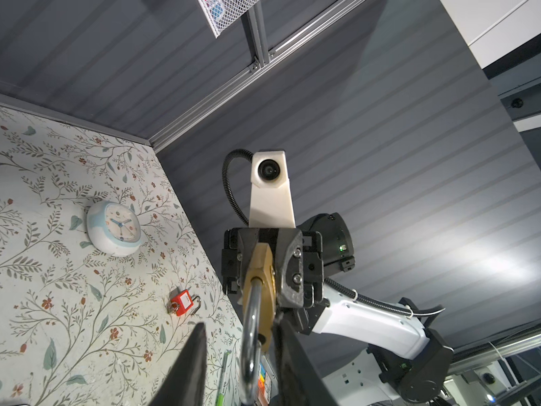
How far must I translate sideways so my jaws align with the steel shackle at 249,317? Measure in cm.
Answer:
right: 0.5
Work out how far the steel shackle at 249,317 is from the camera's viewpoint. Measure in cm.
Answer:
10.1
